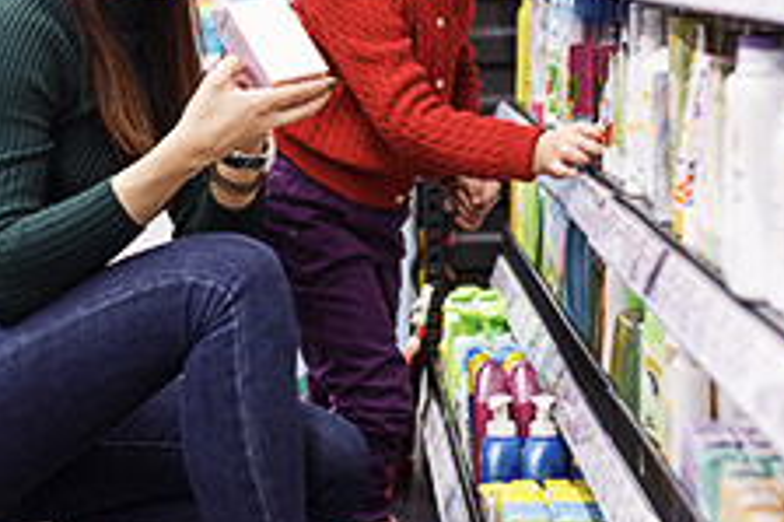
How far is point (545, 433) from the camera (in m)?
2.72
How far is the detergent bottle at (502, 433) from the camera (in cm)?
277.1
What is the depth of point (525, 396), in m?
2.85
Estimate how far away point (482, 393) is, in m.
2.90
